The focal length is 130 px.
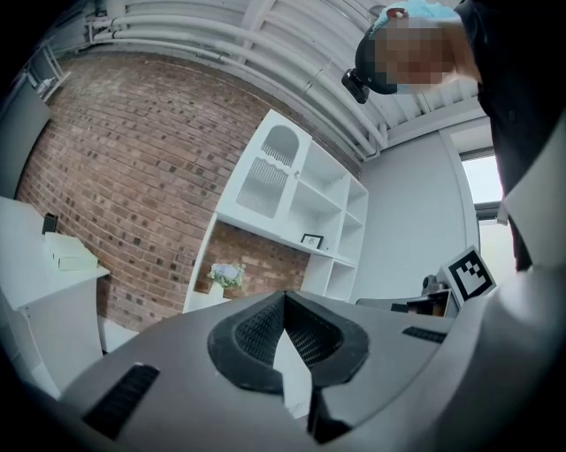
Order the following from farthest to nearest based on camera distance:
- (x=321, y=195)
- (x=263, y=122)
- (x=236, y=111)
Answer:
(x=236, y=111) > (x=321, y=195) > (x=263, y=122)

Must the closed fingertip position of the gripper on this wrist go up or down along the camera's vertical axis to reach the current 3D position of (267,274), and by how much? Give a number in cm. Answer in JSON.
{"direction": "down", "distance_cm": 29.6}

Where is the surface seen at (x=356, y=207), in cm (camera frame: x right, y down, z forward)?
(64.3, -14.9, 109.2)

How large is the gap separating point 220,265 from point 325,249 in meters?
0.639

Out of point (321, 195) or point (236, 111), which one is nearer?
point (321, 195)

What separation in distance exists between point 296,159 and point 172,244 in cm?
85.5

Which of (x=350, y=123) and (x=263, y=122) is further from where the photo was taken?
(x=350, y=123)

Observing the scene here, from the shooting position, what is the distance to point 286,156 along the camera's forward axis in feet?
2.154

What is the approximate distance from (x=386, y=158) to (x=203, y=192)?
6.459ft

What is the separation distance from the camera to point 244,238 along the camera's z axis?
838 millimetres

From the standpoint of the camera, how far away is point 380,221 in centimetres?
120.8

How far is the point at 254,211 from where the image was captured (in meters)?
0.555

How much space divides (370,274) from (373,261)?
0.131 meters

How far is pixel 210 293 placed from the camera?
1.821ft

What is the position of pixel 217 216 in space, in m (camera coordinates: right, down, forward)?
(-0.310, -0.037, 0.587)

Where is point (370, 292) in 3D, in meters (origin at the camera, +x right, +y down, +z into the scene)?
(0.809, 0.637, 1.038)

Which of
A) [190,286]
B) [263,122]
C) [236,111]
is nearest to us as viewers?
[190,286]

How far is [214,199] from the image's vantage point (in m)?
0.767

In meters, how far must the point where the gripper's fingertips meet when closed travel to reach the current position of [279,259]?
0.868

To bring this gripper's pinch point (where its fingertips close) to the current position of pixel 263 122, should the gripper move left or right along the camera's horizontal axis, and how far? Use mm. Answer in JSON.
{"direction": "left", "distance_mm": 119}

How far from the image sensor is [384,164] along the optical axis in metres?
1.336

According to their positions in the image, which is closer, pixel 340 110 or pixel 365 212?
pixel 365 212

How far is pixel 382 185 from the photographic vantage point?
51.07 inches

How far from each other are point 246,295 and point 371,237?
1.284m

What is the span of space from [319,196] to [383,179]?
1.126 meters

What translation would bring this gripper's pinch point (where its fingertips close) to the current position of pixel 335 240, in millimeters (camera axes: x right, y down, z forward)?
(321, 49, 710)

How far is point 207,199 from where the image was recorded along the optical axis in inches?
29.36
